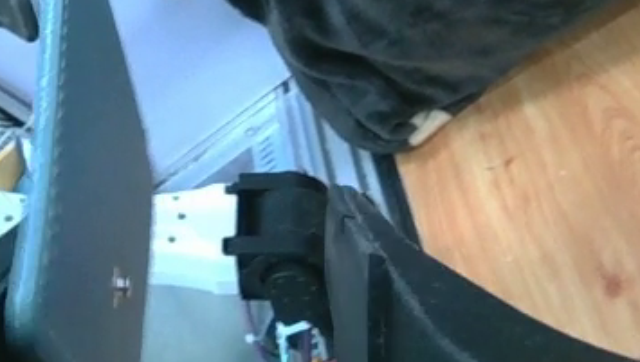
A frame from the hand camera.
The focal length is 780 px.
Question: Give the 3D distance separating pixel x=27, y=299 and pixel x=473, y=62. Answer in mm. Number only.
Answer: 534

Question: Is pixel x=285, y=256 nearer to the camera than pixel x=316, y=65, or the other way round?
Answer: pixel x=285, y=256

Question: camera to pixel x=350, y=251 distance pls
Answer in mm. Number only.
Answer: 122

